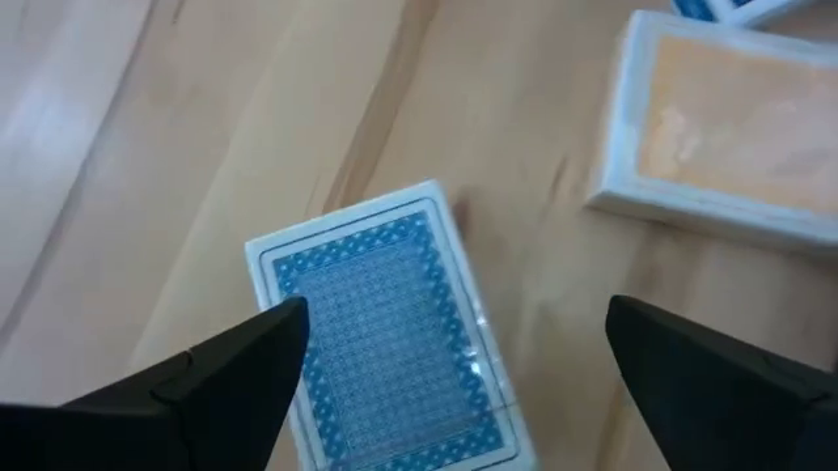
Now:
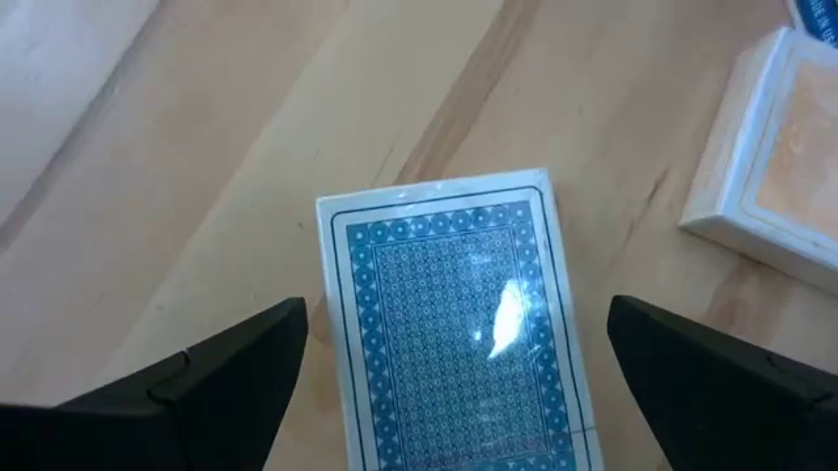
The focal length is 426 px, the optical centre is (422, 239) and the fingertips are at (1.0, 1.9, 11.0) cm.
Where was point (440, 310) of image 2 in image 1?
[361, 318]
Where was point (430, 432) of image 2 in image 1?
[367, 427]
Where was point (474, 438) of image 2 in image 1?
[407, 427]
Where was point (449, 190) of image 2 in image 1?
[355, 214]
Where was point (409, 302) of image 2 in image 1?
[334, 317]
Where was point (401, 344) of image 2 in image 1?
[331, 354]
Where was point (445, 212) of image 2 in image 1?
[354, 234]
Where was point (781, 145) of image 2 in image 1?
[653, 117]
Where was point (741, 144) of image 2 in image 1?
[616, 122]
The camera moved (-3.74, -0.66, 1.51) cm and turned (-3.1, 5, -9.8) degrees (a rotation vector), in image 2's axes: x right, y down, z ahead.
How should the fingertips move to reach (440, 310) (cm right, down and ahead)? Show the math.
Match in image 1: (361, 318)
Lens distortion: small
With the camera's turn undone = (361, 318) rotated by (3.1, -5, 9.8) degrees = (312, 281)
Disparity in x = 312 − 440 = -128 px
Pixels from centre = 312 − 422 = -110 px
Depth = (focal length × move right − pixels from centre × move ahead) / disparity = (426 × (-3.74) − (-110) × 1.51) / (-128) = (-1593.24 − (-166.1)) / (-128) = -1427.14 / (-128) = 11.1 cm
Right of the camera = (x − centre x) × depth / focal length = (440 − 422) × 11.1 / 426 = 0.5 cm
Down from the camera = (y − centre y) × depth / focal length = (310 − 239) × 11.1 / 426 = 1.9 cm
Offset = (right, down, depth) − fingertips = (0.5, 1.9, 11.1) − (1.0, 1.9, 11.0) = (-0.5, 0.0, 0.1) cm
Between the fingers? yes
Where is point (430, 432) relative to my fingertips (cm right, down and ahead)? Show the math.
Match in image 1: (367, 427)
Lens distortion: small
With the camera's turn undone = (367, 427) rotated by (3.1, -5, 9.8) degrees = (301, 388)
Disparity in x = 301 − 430 = -129 px
Pixels from centre = 301 − 422 = -121 px
Depth = (focal length × move right − pixels from centre × move ahead) / disparity = (426 × (-3.74) − (-121) × 1.51) / (-129) = (-1593.24 − (-182.71)) / (-129) = -1410.53 / (-129) = 10.9 cm
Right of the camera = (x − centre x) × depth / focal length = (430 − 422) × 10.9 / 426 = 0.2 cm
Down from the camera = (y − centre y) × depth / focal length = (432 − 239) × 10.9 / 426 = 4.9 cm
Offset = (right, down, depth) − fingertips = (0.2, 4.9, 10.9) − (1.0, 1.9, 11.0) = (-0.8, 3.0, -0.1) cm
Between the fingers? no
